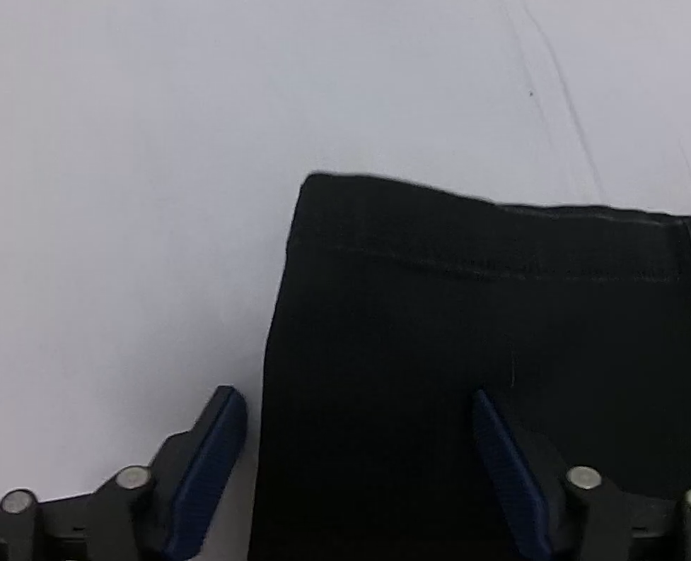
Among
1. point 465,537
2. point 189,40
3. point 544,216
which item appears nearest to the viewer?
point 465,537

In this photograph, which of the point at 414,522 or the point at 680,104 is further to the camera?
the point at 680,104

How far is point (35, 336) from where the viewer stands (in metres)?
0.135

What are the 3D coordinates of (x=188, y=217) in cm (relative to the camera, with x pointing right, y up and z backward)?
(-5.6, 2.2, -14.7)

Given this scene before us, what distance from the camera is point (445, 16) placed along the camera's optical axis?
17.5cm

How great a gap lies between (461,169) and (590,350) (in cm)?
7.9

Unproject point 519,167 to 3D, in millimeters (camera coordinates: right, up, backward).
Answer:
(65, 43, -150)

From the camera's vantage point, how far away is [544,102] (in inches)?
6.25

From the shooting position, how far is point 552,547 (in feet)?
0.193

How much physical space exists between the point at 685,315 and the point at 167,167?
21.1 centimetres

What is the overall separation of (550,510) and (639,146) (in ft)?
0.532

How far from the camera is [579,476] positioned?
0.073 metres

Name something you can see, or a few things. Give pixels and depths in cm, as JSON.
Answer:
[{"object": "bed", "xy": [283, 36], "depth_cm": 17.3}, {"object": "pant leg", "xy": [510, 354], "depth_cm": 12.7}]

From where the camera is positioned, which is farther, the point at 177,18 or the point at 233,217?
the point at 177,18

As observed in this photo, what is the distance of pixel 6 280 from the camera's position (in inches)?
5.59

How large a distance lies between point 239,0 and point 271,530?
231 millimetres

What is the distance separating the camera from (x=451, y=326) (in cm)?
12.9

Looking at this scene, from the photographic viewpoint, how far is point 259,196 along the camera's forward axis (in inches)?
5.84
